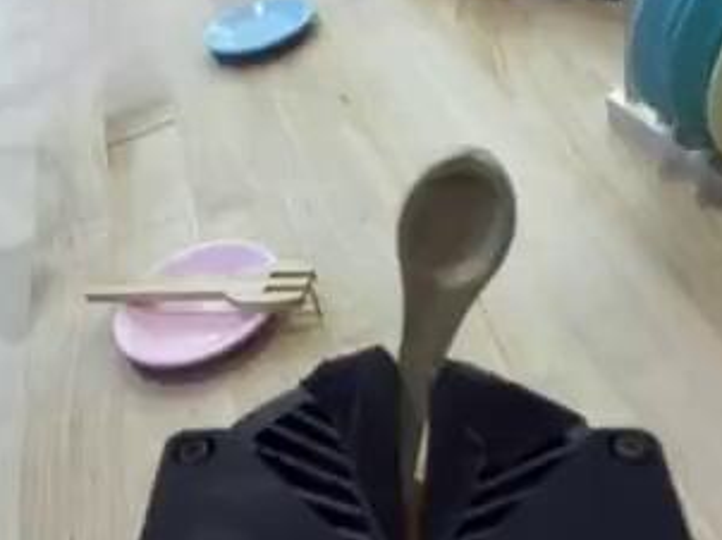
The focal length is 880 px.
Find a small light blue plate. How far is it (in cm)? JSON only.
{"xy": [261, 29], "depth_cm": 59.5}
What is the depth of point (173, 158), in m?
0.509
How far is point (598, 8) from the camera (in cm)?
52.5
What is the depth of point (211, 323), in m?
0.387
